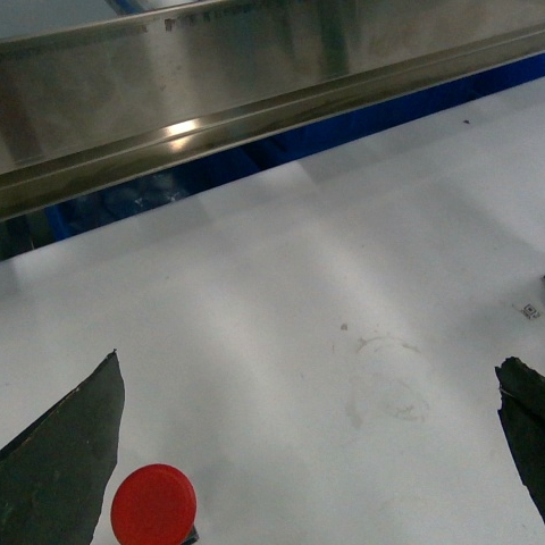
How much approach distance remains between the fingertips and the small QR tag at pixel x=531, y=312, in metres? 0.226m
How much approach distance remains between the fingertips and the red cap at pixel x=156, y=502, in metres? 0.050m
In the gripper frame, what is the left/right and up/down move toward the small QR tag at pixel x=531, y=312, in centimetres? 20.8cm right, 13.9cm down
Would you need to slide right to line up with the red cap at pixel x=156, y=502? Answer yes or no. no
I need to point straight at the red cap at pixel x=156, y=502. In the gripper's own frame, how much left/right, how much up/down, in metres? 0.059m left, 0.120m down
